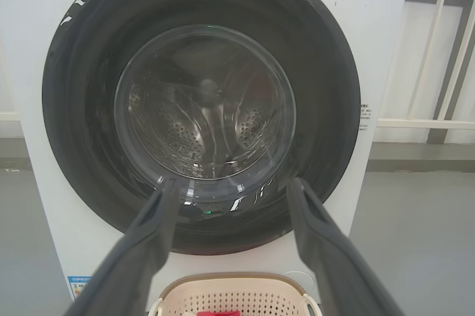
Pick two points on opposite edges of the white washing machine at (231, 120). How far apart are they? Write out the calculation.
Actual size ~ 60.4 cm
Edges: (21, 120), (376, 120)
Apparent size = 376 - 21 = 355 px
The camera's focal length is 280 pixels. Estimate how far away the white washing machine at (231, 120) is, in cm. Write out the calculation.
Depth = focal length * actual size / apparent size = 280 * 60.4 / 355 = 47.6 cm
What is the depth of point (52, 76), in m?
0.394
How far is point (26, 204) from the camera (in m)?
1.061
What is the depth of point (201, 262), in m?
0.591
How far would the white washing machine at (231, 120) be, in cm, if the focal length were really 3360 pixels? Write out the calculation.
Depth = focal length * actual size / apparent size = 3360 * 60.4 / 355 = 571.7 cm
